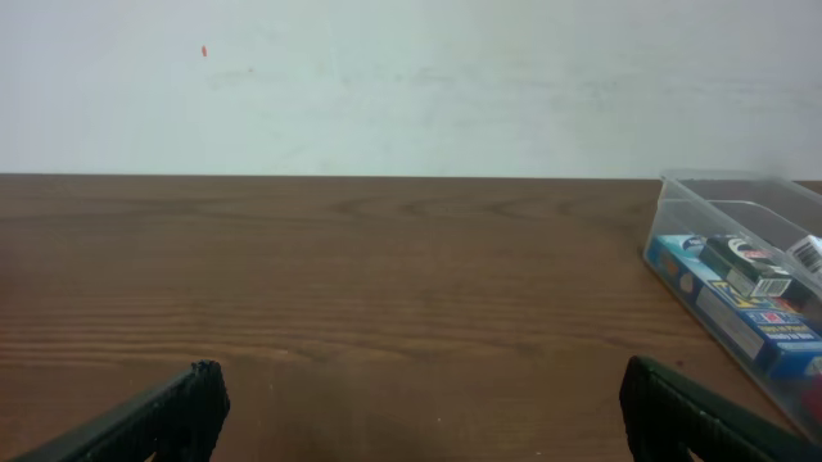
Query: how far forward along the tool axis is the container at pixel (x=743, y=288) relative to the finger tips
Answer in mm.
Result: 223 mm.
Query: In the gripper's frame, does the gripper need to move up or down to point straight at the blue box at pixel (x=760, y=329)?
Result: Down.
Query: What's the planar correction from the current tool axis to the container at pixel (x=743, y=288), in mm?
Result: 278 mm to the right / 124 mm down.
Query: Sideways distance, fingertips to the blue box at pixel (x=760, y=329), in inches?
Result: 10.4 in to the right.
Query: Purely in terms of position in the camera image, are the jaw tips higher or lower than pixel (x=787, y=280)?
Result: Lower.
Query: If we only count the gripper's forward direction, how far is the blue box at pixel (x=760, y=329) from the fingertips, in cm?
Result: 18.1 cm.
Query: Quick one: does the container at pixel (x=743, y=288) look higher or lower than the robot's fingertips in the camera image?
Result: Higher.
